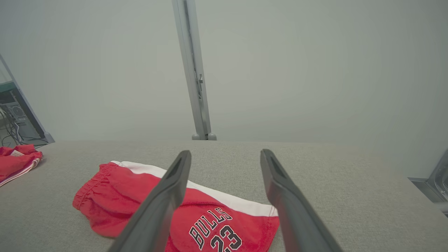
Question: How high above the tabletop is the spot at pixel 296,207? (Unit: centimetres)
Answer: Its height is 17.3 cm.

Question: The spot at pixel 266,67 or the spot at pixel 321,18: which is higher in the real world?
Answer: The spot at pixel 321,18 is higher.

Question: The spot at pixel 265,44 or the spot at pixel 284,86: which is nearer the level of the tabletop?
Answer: The spot at pixel 284,86 is lower.

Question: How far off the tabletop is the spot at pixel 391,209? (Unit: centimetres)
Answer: It's 0.0 cm up.

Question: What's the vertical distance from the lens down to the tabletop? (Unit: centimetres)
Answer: It's 23.0 cm up.

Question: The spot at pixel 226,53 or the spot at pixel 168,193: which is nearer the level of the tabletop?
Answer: It's the spot at pixel 168,193.

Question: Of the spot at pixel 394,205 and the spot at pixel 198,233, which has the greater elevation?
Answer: The spot at pixel 198,233 is higher.

